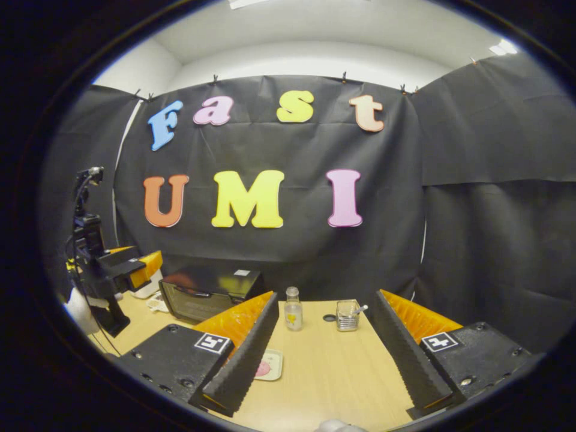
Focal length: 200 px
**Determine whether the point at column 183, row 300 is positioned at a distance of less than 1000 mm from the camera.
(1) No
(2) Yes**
2

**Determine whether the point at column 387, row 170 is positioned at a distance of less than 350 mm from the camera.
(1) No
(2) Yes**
1

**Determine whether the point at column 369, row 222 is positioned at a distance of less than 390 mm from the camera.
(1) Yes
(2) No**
2

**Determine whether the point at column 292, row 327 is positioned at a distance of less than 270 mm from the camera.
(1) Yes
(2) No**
2

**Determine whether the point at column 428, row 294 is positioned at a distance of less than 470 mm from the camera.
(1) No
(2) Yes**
1

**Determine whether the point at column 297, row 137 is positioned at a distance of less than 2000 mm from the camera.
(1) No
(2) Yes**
2

